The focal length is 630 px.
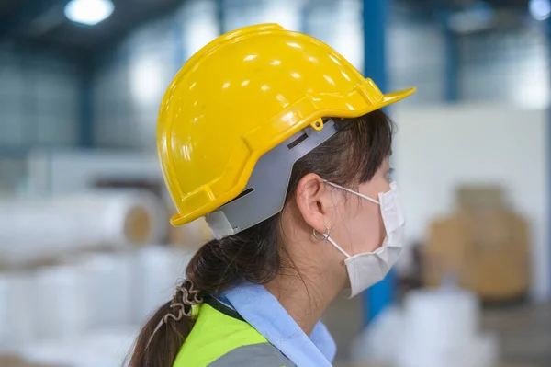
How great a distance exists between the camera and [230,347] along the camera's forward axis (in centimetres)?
93

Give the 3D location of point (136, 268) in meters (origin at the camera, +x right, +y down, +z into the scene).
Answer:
(-0.96, 0.59, 4.34)

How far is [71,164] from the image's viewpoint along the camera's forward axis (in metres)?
10.9

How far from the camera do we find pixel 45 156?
10.7 metres

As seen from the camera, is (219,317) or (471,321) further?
(471,321)

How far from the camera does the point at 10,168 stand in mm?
15102

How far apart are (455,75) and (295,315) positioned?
45.8 feet

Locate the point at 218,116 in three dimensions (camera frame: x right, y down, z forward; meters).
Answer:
(-0.10, -0.11, 1.05)

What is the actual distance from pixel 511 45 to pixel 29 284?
12544mm

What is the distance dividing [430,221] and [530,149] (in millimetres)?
1729

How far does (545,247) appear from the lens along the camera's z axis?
852 centimetres

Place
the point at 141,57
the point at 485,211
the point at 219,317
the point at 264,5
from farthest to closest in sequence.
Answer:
1. the point at 141,57
2. the point at 264,5
3. the point at 485,211
4. the point at 219,317

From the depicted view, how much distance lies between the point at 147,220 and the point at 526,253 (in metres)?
5.50

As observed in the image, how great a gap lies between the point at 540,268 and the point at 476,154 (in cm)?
179

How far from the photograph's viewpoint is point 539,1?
11.5 metres

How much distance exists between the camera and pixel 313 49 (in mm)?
1135

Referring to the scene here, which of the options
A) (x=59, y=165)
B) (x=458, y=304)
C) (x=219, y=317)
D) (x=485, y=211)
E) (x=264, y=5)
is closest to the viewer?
(x=219, y=317)

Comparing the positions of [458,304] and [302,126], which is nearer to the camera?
[302,126]

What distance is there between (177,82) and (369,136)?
1.19 ft

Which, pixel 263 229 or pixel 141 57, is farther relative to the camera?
pixel 141 57

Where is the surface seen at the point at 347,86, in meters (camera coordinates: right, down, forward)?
(0.13, -0.18, 1.14)

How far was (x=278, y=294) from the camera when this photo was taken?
1.10 metres

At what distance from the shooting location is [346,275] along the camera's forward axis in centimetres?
118
